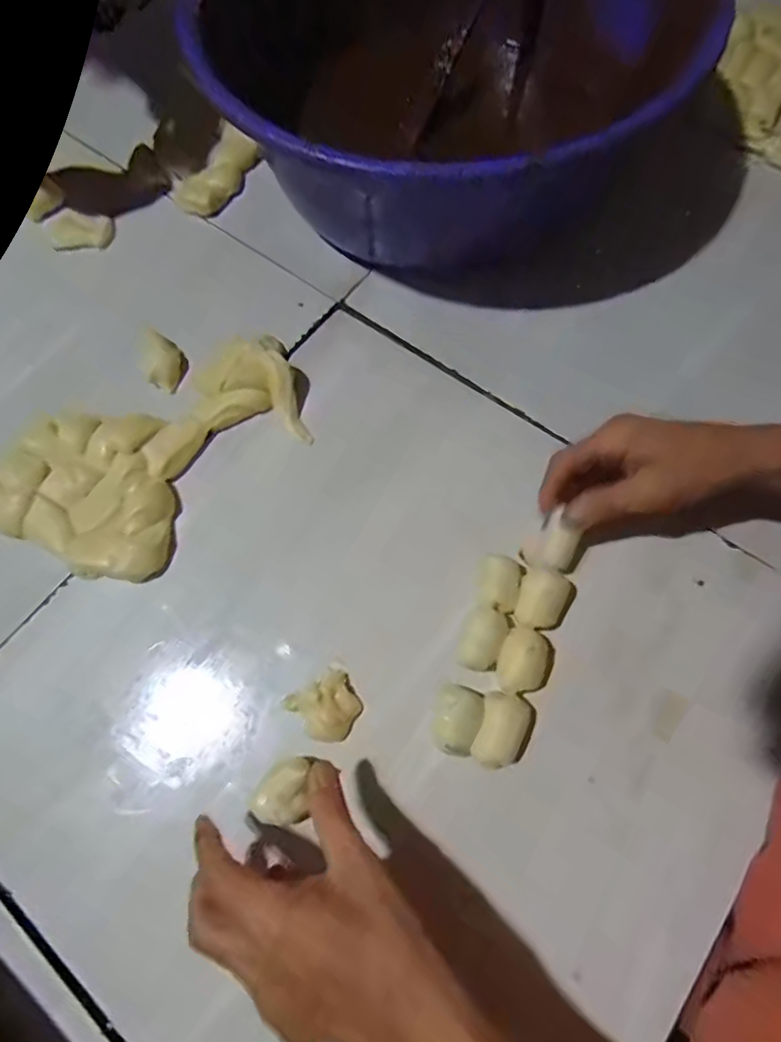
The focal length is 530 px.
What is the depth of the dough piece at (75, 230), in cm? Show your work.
Opposite edges: (44, 229), (115, 229)
Physical size ≈ 7.3 cm
Apparent size = 115 − 44 = 71 px
Distance = focal length × physical size ÷ apparent size = 530 × 7.3 ÷ 71 = 54.5 cm
